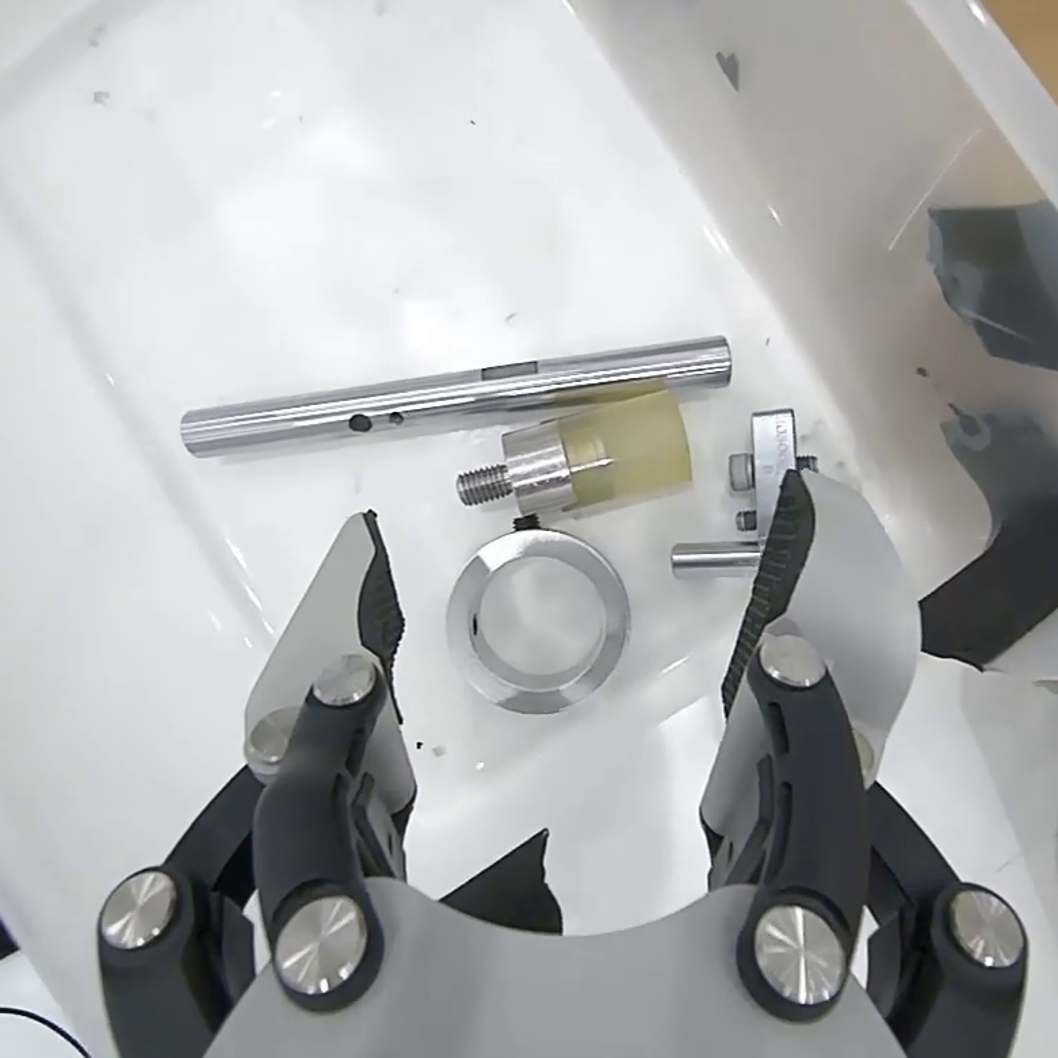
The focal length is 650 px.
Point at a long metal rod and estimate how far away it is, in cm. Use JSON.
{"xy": [458, 397], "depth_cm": 19.1}
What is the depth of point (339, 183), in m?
0.19
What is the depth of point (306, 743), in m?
0.08
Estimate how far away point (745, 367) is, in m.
0.19
